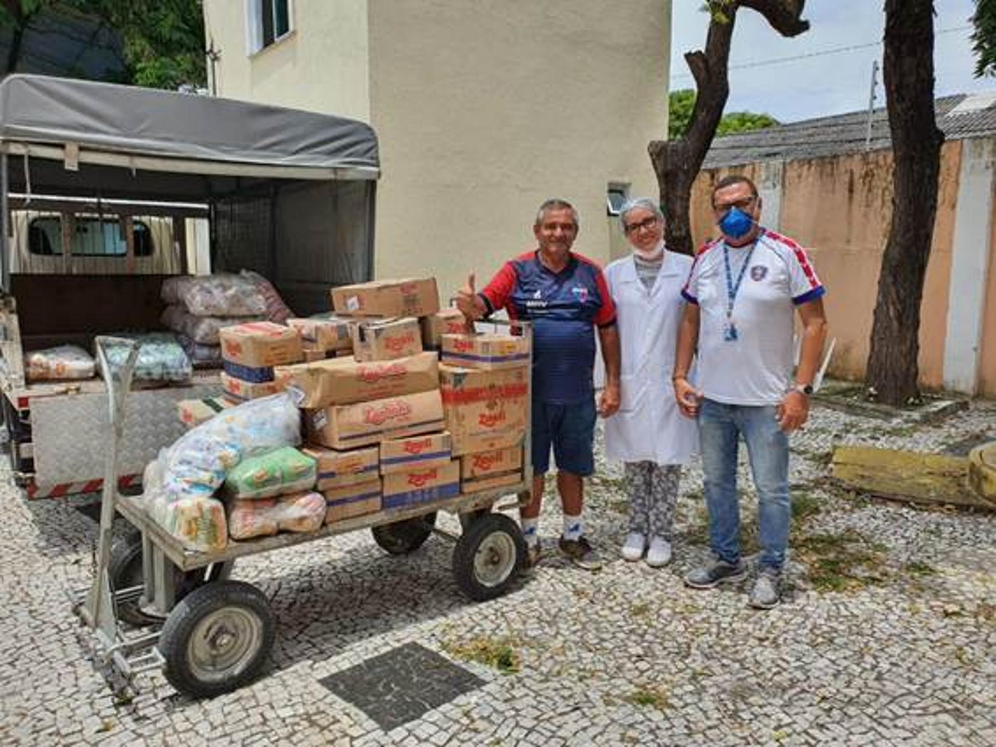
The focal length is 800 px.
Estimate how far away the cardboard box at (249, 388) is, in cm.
368.8
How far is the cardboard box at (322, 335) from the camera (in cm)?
367.8
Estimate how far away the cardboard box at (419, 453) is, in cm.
349.8
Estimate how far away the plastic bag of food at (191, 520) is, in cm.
294.3
